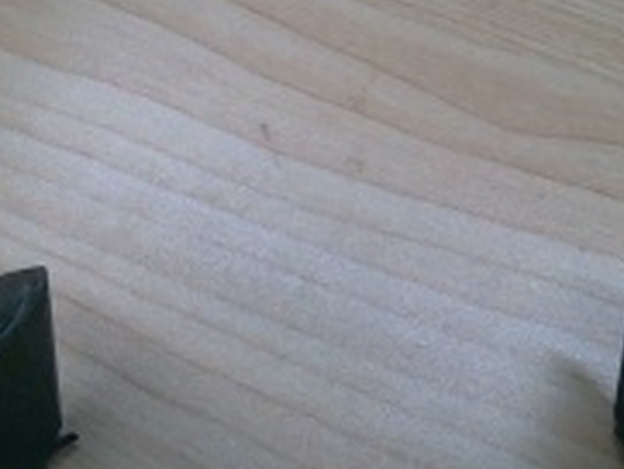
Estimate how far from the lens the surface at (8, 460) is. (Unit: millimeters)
Estimated at 71mm.
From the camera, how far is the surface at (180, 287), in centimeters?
11.1cm.
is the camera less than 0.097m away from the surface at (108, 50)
no
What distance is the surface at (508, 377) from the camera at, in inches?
Roughly 4.2in from the viewpoint.
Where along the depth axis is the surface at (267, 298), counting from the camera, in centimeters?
About 11.1cm from the camera.
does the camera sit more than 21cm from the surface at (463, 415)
no
